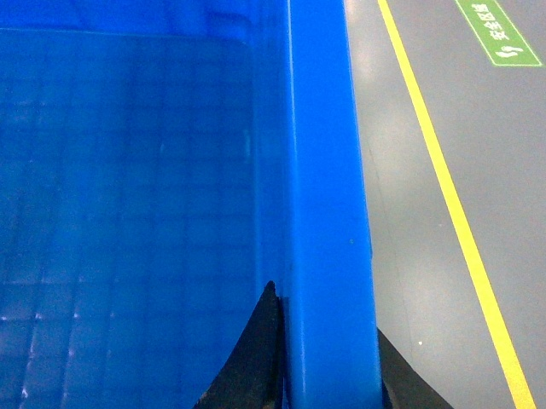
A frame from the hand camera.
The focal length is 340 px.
The distance from the camera to the surface at (79, 173) is 232 mm.
Straight-line distance, the surface at (300, 171) to the surface at (247, 368): 39 mm.
As the crow flies, the surface at (28, 299) to the surface at (294, 364) is 212 mm.
Given the surface at (17, 67) and the surface at (300, 171), the farther one from the lens is the surface at (17, 67).
In the comparison between the surface at (28, 299) and the surface at (247, 368), the closer to the camera is the surface at (247, 368).
Looking through the camera, the surface at (178, 393) is about 197 mm away.
Measured from the camera, the surface at (294, 364) is 66 mm away.
